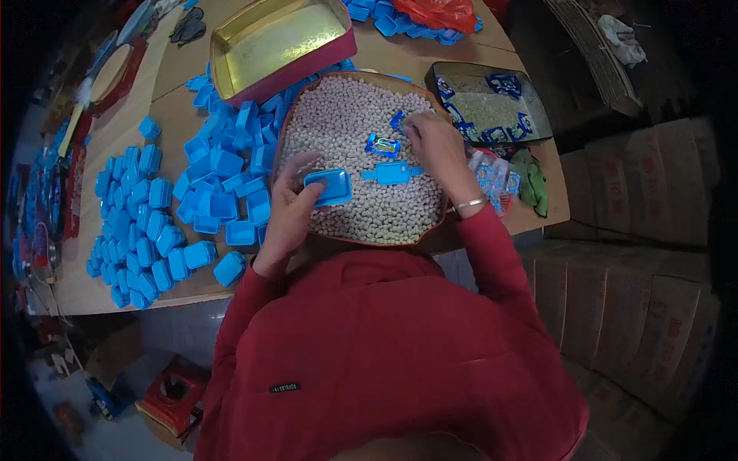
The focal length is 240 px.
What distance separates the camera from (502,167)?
0.390 meters

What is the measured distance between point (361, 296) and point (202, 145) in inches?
15.79

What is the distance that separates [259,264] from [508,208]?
433 millimetres

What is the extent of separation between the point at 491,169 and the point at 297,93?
1.243ft

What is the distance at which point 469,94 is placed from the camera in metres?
0.422

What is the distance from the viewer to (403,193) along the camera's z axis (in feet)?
1.292

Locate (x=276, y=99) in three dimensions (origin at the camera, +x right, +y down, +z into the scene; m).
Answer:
(-0.159, -0.242, 0.333)

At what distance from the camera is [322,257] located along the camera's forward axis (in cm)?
40.7

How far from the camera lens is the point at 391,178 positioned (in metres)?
0.392

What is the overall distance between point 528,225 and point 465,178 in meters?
0.278

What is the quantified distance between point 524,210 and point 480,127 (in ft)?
0.675

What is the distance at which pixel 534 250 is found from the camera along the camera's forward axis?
1040mm

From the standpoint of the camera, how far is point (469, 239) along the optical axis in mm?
321

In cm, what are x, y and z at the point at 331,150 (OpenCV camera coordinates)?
(-6.3, -15.2, 38.3)

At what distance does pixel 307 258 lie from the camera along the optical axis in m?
0.407

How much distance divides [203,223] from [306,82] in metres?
0.326

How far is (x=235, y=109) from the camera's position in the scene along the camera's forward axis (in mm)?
324

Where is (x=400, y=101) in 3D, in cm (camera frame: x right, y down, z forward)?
(6.1, -26.2, 39.3)
